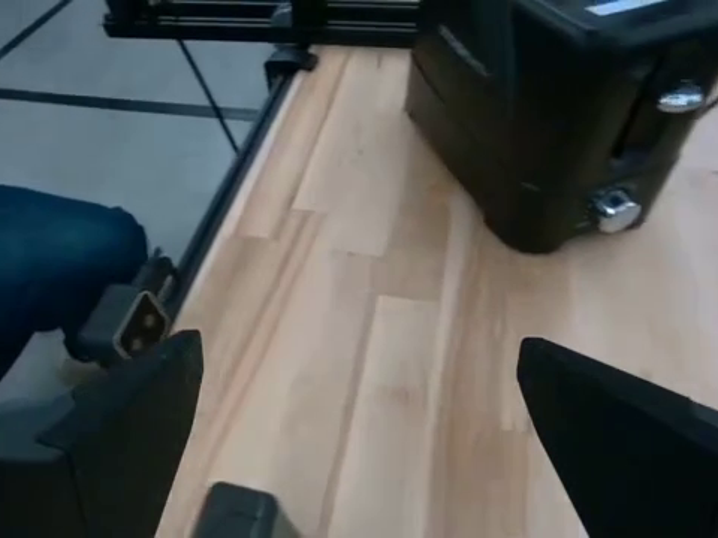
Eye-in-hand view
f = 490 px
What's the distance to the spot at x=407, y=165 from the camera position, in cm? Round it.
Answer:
44 centimetres.
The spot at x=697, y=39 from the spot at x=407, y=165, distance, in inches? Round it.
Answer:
9 inches.
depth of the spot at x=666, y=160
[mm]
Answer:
337 millimetres.
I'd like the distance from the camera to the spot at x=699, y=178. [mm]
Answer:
418 millimetres.
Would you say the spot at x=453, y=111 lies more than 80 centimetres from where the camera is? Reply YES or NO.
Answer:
NO.
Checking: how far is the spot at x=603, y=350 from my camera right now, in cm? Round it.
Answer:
32 centimetres.
